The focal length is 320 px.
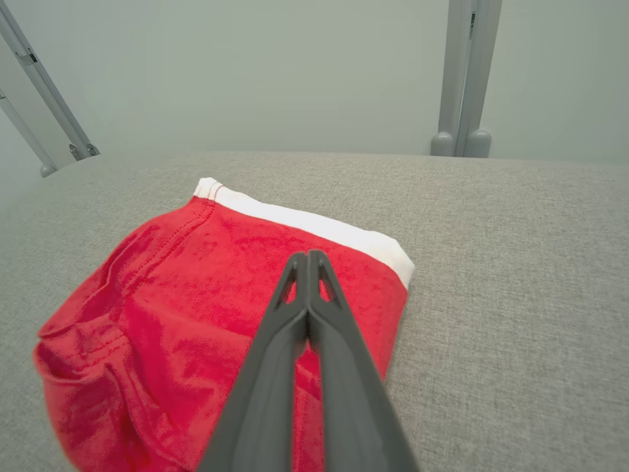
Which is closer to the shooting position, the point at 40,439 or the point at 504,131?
the point at 40,439

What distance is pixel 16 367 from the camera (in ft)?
0.653

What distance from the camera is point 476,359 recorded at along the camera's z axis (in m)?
0.162

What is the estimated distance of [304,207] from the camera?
27.4 centimetres

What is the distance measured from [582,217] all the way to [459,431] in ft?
0.573

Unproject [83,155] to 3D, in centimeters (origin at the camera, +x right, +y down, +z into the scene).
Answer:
(-65.3, -22.9, 86.0)

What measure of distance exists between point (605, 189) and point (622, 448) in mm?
192

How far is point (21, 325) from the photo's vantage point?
0.739 ft

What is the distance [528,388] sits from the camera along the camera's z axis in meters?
0.150

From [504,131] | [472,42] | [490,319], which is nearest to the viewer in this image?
[490,319]

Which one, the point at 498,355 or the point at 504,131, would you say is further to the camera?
the point at 504,131

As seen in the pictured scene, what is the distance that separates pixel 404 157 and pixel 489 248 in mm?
148

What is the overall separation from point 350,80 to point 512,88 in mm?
264

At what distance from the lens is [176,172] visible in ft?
1.225

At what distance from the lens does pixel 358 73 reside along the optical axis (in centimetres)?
57.1

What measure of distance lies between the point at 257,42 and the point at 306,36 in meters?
0.095

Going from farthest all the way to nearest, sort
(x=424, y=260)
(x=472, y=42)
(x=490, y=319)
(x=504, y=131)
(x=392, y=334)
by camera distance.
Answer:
1. (x=504, y=131)
2. (x=472, y=42)
3. (x=424, y=260)
4. (x=490, y=319)
5. (x=392, y=334)

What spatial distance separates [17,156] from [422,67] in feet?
2.952

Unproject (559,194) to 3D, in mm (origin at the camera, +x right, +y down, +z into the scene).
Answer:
(185, -31, 250)

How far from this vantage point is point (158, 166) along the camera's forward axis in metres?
0.396

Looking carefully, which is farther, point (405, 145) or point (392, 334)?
point (405, 145)

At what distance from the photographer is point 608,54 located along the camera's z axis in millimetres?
461

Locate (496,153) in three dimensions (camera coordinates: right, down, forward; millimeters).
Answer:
(331, -149, 600)
